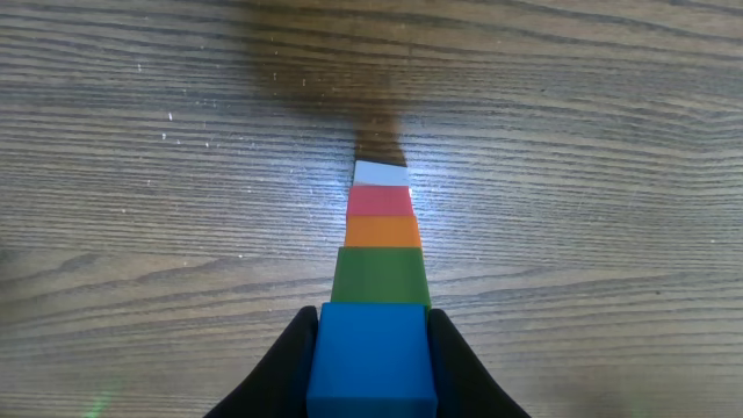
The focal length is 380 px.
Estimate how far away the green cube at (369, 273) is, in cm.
11.1
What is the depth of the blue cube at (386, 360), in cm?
7.5
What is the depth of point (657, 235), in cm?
20.4
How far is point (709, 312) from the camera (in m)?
0.23
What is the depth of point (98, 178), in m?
0.19
